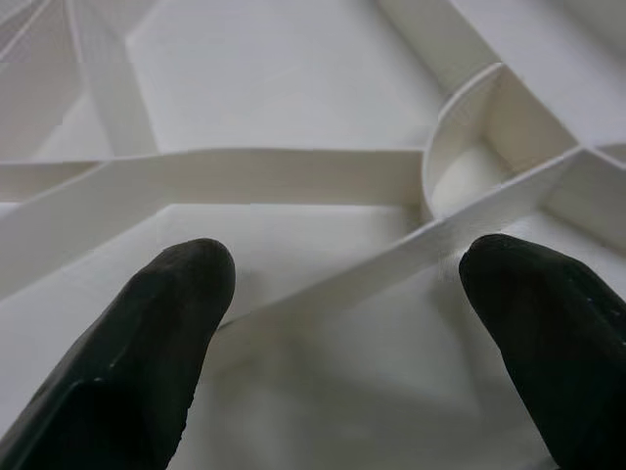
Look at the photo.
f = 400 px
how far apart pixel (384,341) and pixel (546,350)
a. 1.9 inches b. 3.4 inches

a.

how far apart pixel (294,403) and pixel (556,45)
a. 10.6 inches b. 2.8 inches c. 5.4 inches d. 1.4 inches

c.

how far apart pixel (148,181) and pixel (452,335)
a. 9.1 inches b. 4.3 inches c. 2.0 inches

b.

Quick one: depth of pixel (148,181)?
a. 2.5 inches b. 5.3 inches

b.

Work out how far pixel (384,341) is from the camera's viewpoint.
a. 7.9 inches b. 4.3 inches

b.

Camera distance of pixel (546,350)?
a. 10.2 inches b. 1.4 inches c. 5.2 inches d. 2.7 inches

d.

